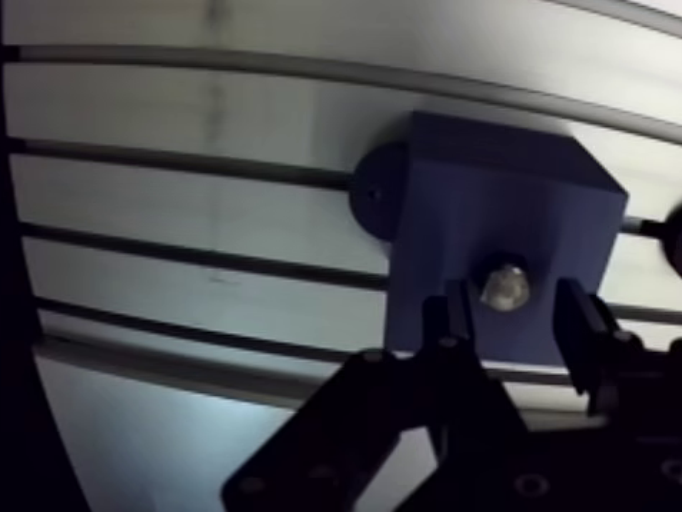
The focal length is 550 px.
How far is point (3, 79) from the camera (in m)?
0.215
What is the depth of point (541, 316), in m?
0.196
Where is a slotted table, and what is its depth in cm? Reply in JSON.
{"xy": [213, 203], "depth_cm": 25.0}
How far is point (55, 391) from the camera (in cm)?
29.0
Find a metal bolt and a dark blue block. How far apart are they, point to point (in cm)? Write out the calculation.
Metal bolt: pixel (503, 285), depth ≈ 18.1 cm
Dark blue block: pixel (506, 203), depth ≈ 17.8 cm
Difference in the image plane ≈ 2.7 cm
Depth difference = 18.1 - 17.8 = 0.3 cm
Straight-line distance = √(difference in the image plane² + depth difference²) = √(2.7² + 0.3²) = 2.7 cm
